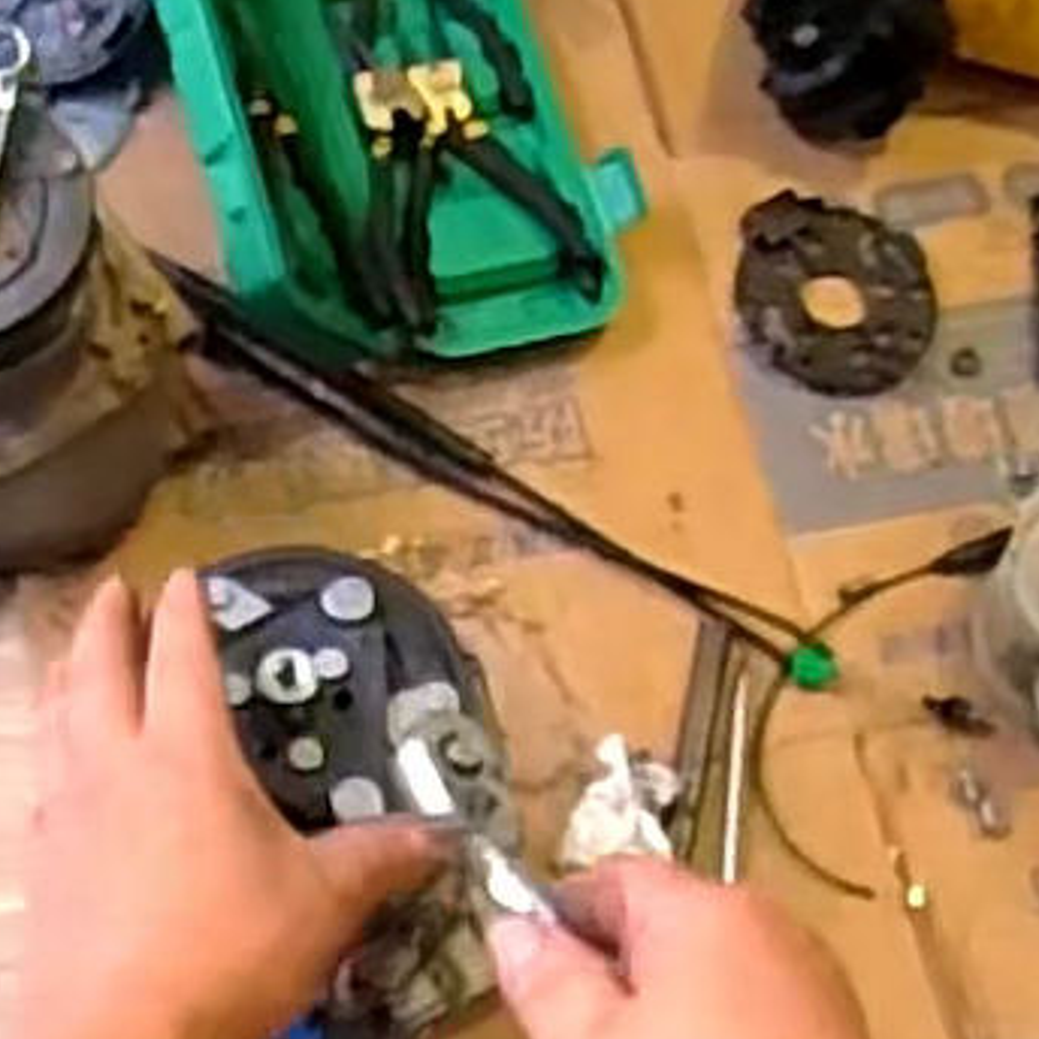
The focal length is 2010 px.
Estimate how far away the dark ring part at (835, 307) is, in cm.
91.1
